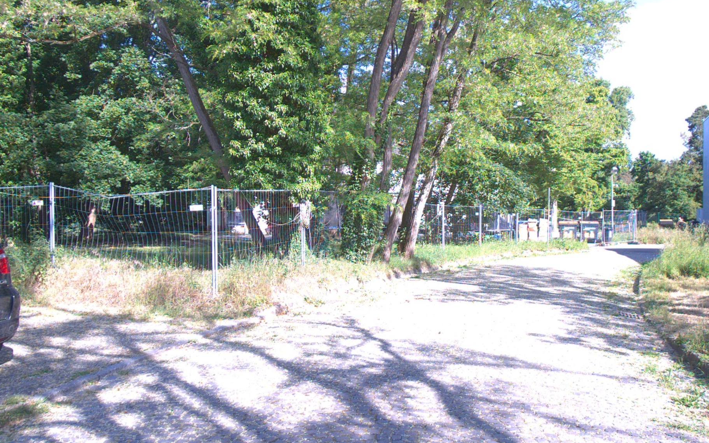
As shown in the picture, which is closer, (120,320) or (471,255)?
(120,320)

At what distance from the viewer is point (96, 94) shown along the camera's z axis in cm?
3110

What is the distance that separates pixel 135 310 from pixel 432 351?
531cm

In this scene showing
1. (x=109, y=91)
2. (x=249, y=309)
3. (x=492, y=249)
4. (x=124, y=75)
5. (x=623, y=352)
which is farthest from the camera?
(x=109, y=91)

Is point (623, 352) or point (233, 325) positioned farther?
point (233, 325)

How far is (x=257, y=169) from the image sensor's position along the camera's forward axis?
13.4 metres

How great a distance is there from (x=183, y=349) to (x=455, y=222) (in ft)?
73.1

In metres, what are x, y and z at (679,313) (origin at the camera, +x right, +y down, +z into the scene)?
(5.45, 1.48, 10.42)

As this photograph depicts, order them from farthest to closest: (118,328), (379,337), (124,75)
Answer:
(124,75) > (118,328) > (379,337)

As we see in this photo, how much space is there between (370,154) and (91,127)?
1848cm

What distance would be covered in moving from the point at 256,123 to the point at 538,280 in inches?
312

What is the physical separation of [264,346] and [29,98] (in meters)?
31.5

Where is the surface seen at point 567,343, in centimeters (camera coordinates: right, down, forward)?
(275, 150, 803)

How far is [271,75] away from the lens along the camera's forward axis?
1286 cm

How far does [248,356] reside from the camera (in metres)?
7.09

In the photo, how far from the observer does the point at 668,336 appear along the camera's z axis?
8546mm

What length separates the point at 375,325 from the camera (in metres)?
9.09

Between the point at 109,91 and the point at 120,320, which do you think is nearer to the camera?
the point at 120,320

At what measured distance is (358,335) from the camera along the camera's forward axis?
27.5 feet

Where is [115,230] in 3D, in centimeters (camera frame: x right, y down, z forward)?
(-1406, 49, 3720)

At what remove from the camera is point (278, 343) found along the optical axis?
25.8ft

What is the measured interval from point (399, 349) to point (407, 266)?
10416mm

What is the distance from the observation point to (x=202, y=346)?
8.03 m
